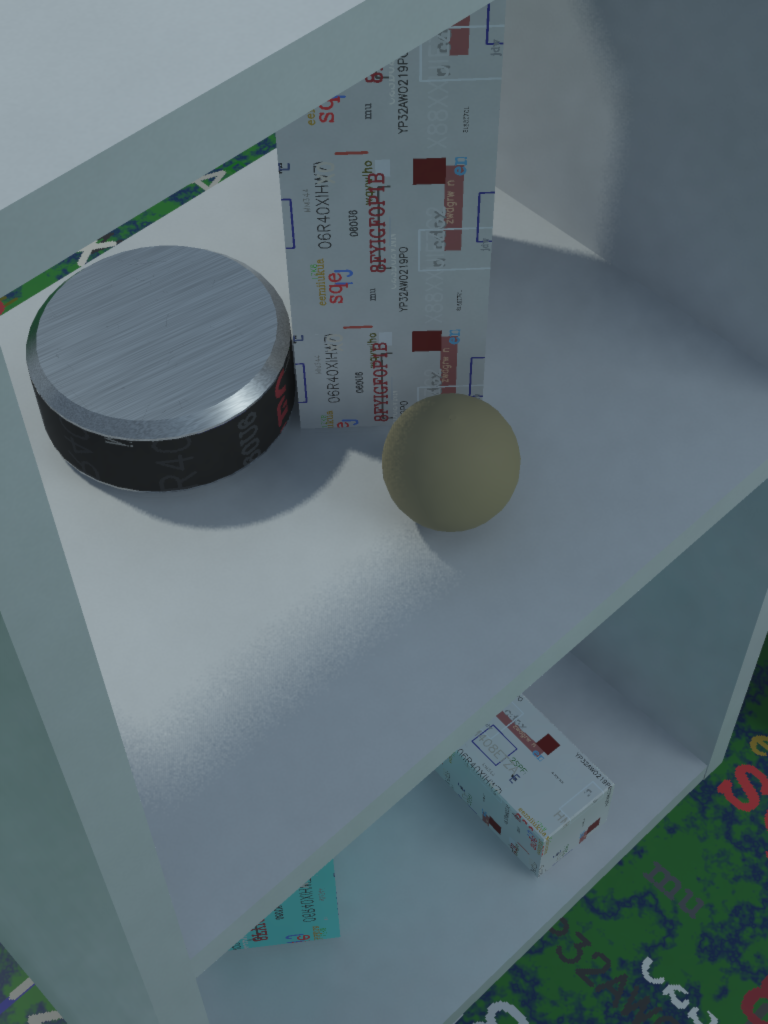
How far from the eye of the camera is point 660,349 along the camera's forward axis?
20.88 inches

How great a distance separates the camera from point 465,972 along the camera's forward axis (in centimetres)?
66.0

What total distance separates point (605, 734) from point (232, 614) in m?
0.311

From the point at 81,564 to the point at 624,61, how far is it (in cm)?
23.5

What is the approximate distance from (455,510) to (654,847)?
12.27 inches

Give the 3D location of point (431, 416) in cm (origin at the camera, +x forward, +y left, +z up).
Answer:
(45.8, -1.4, 2.9)

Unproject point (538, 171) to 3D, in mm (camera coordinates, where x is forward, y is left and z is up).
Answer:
(557, -56, 124)

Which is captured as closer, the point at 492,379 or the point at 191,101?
the point at 191,101

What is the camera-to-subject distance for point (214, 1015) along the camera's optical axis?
0.650m

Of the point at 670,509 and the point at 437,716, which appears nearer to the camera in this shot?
the point at 437,716

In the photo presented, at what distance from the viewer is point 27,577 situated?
251 millimetres

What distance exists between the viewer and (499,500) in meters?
0.463

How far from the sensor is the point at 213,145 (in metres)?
0.222

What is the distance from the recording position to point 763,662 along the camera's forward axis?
2.516ft

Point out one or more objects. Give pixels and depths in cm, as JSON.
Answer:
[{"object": "can", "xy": [163, 368], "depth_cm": 48.0}]

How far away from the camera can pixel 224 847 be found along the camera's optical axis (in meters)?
0.421

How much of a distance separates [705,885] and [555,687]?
4.54 inches

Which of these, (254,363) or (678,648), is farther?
(678,648)
